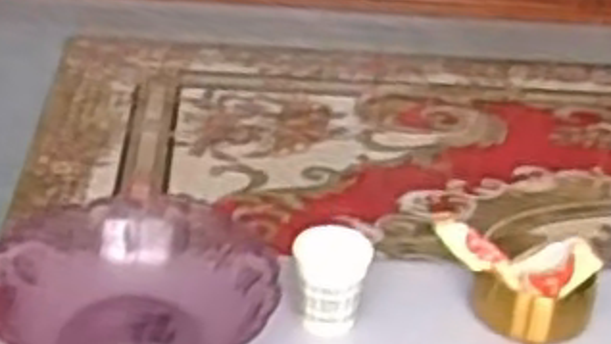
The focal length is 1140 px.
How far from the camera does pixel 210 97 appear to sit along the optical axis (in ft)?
7.575

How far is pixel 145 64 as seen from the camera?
2.457 m

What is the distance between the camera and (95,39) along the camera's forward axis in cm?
250.1

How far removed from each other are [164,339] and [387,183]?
114.6 centimetres

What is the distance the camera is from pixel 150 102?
226.2 cm

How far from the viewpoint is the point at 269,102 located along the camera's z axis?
2.311 metres

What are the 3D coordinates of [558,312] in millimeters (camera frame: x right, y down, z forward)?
(235, 131, 1050)

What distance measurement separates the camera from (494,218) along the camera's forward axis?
201.7cm

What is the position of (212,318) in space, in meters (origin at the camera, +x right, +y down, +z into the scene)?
(-0.085, 0.132, 1.026)

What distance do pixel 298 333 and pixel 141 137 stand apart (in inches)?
46.36

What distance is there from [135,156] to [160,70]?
392 millimetres

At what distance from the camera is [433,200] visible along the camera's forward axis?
2046mm

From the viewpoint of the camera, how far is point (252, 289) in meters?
1.006

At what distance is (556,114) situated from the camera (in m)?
2.435

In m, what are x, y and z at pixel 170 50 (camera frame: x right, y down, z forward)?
(-0.297, -0.264, 2.520)

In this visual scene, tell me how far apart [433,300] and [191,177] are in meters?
1.036
